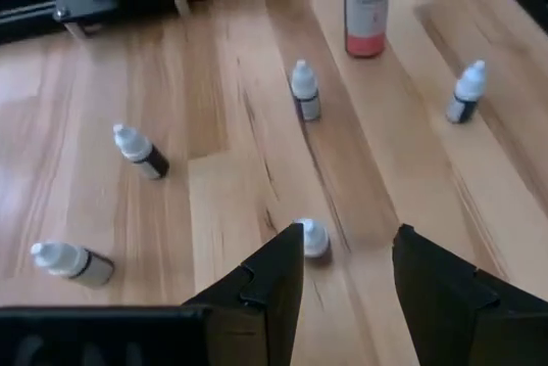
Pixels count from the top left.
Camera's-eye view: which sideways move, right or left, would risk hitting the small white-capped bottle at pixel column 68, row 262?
left

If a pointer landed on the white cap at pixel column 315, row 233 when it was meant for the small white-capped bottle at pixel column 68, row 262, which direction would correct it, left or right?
left

